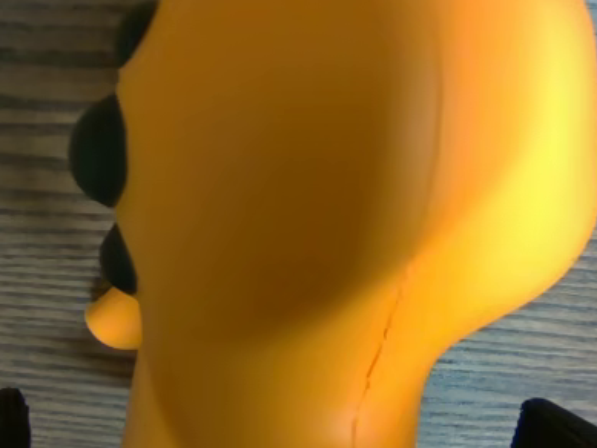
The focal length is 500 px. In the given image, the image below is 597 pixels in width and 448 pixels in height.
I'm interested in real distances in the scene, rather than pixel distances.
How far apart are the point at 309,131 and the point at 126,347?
8.7cm

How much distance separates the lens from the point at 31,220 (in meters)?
0.12

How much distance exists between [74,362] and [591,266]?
13.2 centimetres

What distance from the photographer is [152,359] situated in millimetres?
63

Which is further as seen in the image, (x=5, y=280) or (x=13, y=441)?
(x=5, y=280)

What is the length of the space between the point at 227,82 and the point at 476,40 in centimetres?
2.6

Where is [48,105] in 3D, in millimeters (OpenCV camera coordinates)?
(-54, -26, 106)

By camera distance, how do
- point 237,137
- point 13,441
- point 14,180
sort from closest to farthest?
point 237,137
point 13,441
point 14,180

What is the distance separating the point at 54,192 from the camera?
113 mm

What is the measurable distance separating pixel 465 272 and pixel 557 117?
19 millimetres

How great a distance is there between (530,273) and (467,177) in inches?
0.64

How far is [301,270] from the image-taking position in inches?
2.16

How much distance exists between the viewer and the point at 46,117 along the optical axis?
10.7 cm

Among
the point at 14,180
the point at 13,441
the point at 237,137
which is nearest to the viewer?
the point at 237,137

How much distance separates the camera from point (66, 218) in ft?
0.38

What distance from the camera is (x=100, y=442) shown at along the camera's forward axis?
139mm

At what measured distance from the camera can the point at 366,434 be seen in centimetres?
6.2

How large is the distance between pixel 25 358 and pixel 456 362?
114mm

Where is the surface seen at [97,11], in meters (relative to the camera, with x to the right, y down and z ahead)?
(-0.041, -0.043, 0.100)

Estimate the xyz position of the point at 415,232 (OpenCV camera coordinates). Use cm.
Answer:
(1.2, 0.1, 5.3)

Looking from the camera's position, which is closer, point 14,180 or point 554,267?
point 554,267

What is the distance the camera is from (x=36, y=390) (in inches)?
5.23

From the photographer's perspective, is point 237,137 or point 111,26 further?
point 111,26
